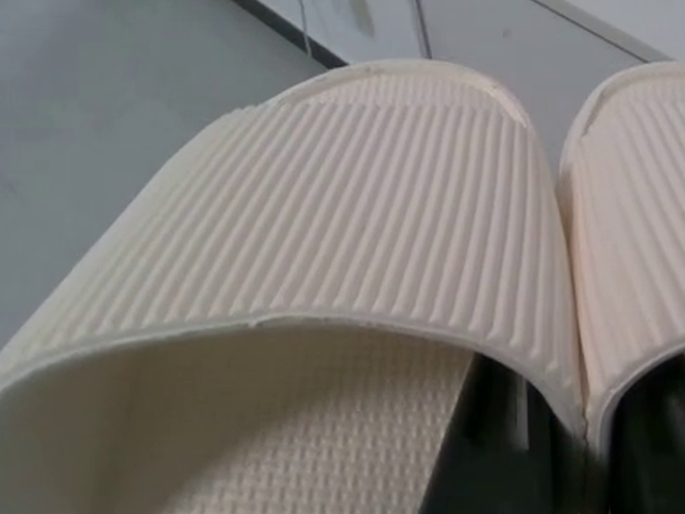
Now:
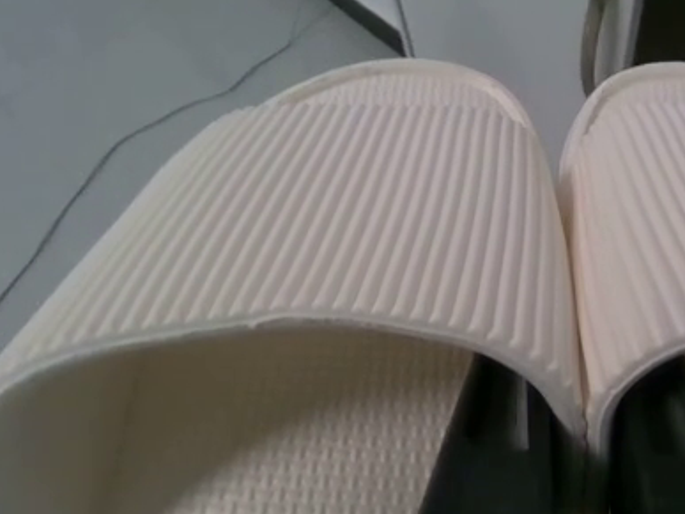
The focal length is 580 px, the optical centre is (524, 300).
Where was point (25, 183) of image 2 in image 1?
[32, 267]
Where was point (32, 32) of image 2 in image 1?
[33, 112]
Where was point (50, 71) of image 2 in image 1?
[53, 151]
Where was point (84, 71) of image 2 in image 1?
[87, 150]
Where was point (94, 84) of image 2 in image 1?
[98, 162]
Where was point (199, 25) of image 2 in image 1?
[201, 98]
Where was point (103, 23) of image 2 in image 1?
[104, 100]
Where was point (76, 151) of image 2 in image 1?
[83, 232]
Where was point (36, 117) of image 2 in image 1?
[40, 199]
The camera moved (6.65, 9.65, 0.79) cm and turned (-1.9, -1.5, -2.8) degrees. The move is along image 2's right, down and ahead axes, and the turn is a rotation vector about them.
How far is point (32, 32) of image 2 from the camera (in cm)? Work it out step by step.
In image 1: (33, 112)
Lens distortion: small
Corrected for the turn = (33, 112) rotated by (1.9, 1.5, 2.8) degrees = (63, 71)
Parallax in y = 71 - 32 = 39 px
Pixels from centre = 71 - 300 = -229 px
Depth = (focal length * move down - pixels from centre * move ahead) / parallax = (580 * 9.65 - (-229) * 0.79) / 39 = (5597 - (-180.91)) / 39 = 5777.91 / 39 = 148.2 cm
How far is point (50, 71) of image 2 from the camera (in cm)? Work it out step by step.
In image 1: (53, 151)
Lens distortion: small
Corrected for the turn = (53, 151) rotated by (1.9, 1.5, 2.8) degrees = (81, 111)
Parallax in y = 111 - 71 = 40 px
Pixels from centre = 111 - 300 = -189 px
Depth = (focal length * move down - pixels from centre * move ahead) / parallax = (580 * 9.65 - (-189) * 0.79) / 40 = (5597 - (-149.31)) / 40 = 5746.31 / 40 = 143.7 cm
